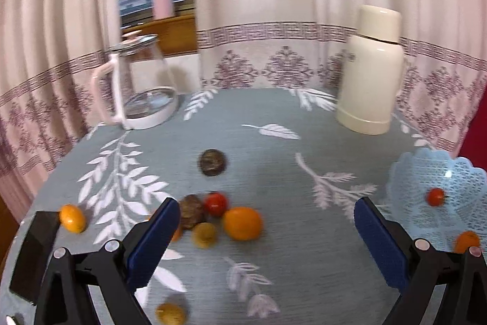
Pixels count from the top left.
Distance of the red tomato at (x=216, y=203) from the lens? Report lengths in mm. It's about 239 mm away.
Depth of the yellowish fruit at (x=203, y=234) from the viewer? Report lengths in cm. Roughly 20.5 cm.
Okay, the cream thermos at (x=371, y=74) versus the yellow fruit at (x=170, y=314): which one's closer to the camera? The yellow fruit is the nearer one.
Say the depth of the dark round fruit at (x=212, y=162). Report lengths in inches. The depth is 11.9 in.
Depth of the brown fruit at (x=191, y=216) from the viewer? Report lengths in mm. It's roughly 223 mm from the lens.
